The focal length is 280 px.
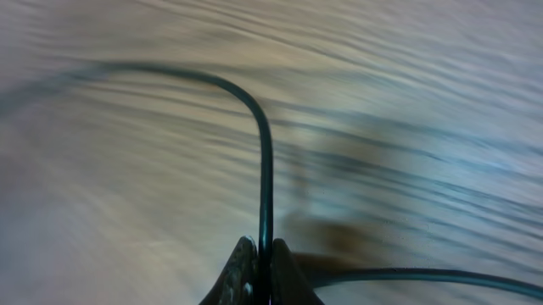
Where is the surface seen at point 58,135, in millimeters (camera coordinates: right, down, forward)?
(-147, -11, 190)

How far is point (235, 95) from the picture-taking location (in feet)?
0.485

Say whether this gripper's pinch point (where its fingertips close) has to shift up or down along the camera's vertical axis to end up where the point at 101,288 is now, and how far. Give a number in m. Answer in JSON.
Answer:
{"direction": "down", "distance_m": 0.047}

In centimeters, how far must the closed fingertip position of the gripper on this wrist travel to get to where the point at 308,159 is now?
5.1

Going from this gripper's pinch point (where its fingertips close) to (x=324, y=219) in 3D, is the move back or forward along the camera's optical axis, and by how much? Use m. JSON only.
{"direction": "forward", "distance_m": 0.030}

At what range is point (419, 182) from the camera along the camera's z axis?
0.114 m

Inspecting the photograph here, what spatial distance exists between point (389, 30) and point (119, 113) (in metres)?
0.161

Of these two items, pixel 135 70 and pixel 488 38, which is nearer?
pixel 488 38

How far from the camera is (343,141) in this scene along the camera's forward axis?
0.126 m

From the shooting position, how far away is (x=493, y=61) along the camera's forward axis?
11.1 cm

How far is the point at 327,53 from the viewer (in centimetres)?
13.4

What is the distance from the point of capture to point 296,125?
135mm

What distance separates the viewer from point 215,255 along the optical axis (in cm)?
14.0

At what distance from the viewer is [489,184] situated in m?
0.106

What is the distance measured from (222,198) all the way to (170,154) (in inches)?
1.64

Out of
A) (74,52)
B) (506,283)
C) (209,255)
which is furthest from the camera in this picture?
(74,52)

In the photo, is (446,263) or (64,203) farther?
(64,203)

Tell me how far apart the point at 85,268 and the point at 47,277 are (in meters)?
0.033

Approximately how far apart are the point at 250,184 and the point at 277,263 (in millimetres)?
68

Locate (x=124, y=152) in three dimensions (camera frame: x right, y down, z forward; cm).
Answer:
(-8.9, 0.1, 16.9)

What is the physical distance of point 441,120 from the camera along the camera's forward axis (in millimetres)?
114

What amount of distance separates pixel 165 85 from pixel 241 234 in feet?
0.323

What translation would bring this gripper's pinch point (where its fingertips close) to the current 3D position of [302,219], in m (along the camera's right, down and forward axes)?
(0.016, -0.003, 0.033)

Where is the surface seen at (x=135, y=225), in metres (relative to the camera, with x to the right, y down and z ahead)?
(-0.078, 0.043, 0.159)

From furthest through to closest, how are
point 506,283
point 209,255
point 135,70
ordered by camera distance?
point 135,70, point 209,255, point 506,283

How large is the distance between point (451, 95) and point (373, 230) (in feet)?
0.216

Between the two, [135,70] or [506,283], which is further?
[135,70]
